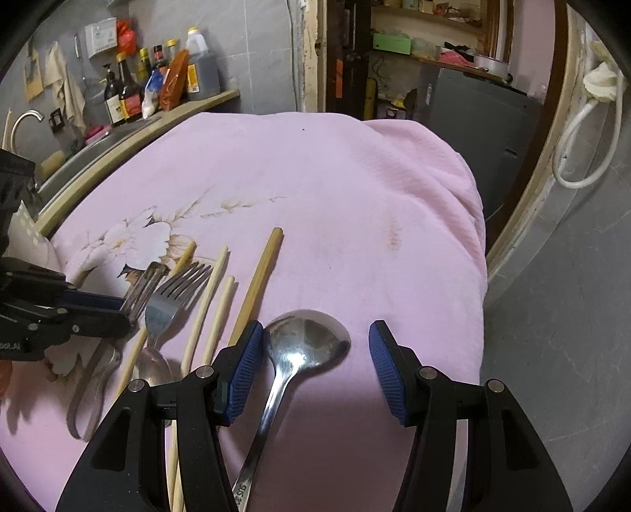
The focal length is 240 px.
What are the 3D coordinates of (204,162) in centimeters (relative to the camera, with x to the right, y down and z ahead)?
(-12.6, -11.7, 24.3)

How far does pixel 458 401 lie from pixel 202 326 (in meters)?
0.131

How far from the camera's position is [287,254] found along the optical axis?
158mm

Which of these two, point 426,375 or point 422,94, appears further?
point 422,94

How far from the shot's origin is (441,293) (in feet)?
0.432

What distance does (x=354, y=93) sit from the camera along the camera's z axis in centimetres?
110.5

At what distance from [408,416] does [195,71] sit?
791 millimetres

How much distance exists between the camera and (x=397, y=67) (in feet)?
4.120

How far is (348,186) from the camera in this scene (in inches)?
7.81

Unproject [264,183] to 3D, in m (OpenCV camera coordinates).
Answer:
(-0.044, -0.072, 0.209)

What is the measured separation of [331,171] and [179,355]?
0.192 metres

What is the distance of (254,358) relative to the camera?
100 mm

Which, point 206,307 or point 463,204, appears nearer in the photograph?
point 206,307

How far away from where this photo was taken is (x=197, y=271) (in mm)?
152

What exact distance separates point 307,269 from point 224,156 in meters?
0.188

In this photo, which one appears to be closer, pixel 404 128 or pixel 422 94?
pixel 404 128

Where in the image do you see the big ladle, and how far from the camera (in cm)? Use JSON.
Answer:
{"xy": [302, 347], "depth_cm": 10.9}

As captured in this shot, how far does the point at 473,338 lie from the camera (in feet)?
0.376
